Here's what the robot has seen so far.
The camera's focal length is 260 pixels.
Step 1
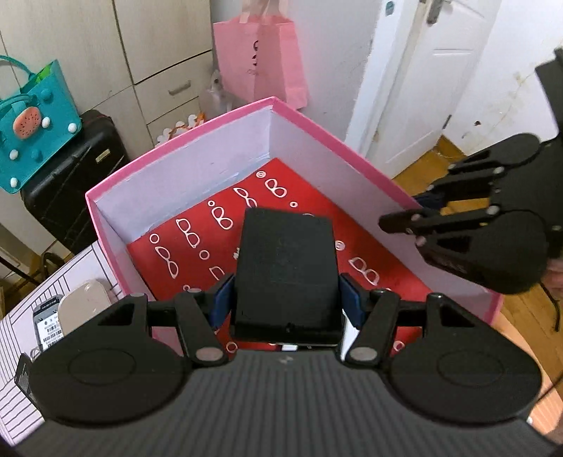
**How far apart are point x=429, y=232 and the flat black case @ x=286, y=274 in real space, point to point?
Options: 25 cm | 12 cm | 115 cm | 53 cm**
12 cm

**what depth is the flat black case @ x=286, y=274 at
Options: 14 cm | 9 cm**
14 cm

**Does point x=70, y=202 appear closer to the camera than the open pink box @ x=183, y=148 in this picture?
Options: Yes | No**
No

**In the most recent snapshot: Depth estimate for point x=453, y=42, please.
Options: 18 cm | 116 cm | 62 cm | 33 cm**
62 cm

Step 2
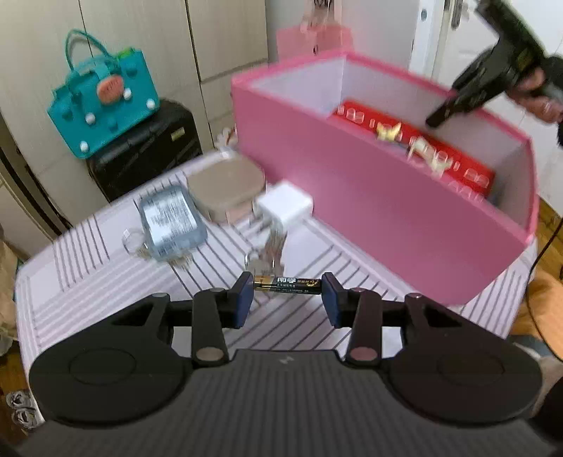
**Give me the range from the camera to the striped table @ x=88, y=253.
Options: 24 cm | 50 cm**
24 cm

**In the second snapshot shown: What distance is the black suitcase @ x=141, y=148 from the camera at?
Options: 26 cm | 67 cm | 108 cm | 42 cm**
67 cm

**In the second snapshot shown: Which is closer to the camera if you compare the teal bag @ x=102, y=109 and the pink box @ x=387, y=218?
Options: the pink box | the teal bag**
the pink box

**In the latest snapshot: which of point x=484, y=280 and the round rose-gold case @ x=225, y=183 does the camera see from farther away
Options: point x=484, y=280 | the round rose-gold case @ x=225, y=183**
the round rose-gold case @ x=225, y=183

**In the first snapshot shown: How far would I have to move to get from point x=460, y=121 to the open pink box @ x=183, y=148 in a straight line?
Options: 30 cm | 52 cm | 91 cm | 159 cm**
159 cm

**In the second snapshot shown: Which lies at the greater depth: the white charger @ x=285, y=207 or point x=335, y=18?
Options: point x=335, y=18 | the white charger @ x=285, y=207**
point x=335, y=18

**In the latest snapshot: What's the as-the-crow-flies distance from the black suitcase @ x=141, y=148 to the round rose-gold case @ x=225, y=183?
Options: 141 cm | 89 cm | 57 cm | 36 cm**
57 cm

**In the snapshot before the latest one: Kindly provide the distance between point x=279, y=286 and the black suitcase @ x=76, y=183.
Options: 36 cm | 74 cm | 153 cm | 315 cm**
74 cm

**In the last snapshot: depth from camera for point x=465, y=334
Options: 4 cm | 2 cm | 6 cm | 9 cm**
6 cm

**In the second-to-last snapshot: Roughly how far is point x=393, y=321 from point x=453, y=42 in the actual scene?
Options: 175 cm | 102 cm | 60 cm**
102 cm

